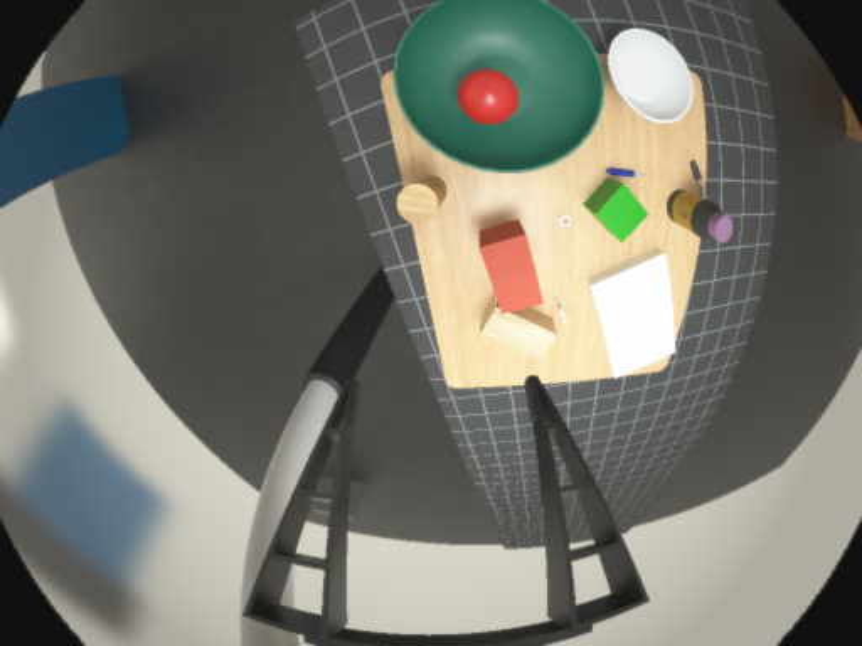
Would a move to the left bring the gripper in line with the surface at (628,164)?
no
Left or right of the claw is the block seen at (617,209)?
right
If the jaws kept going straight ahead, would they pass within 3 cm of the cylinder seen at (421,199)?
yes
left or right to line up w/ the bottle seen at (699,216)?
right
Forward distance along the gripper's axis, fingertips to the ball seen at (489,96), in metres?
approx. 0.210 m
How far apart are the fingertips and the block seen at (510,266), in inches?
approx. 7.5 in
